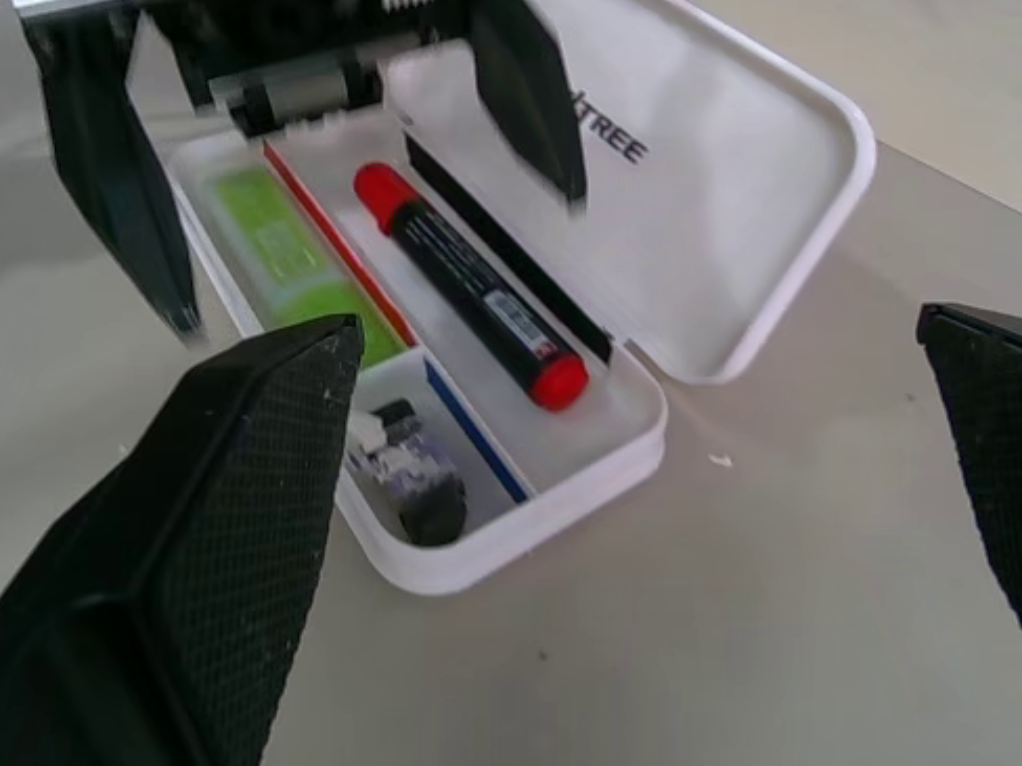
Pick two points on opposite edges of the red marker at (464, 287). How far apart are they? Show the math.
Physical size ~ 1.7 cm
Edge pixels: (451, 302), (489, 263)
Size in the image = sqrt((489 - 451)**2 + (302 - 263)**2) = 54 px
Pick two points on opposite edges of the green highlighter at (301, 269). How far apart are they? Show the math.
Physical size ~ 3.0 cm
Edge pixels: (254, 307), (328, 249)
Size in the image = sqrt((328 - 254)**2 + (307 - 249)**2) = 94 px
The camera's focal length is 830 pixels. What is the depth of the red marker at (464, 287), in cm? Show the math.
Depth = focal length * physical size / size in the image = 830 * 1.7 / 54 = 26.1 cm
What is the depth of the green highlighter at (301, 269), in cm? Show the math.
Depth = focal length * physical size / size in the image = 830 * 3.0 / 94 = 26.5 cm
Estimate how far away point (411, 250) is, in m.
0.277
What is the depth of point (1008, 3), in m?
0.499
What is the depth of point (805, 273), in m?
0.212
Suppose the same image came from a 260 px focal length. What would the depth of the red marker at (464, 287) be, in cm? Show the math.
Depth = focal length * physical size / size in the image = 260 * 1.7 / 54 = 8.2 cm
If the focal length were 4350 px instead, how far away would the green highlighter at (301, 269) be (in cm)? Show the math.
Depth = focal length * physical size / size in the image = 4350 * 3.0 / 94 = 138.8 cm
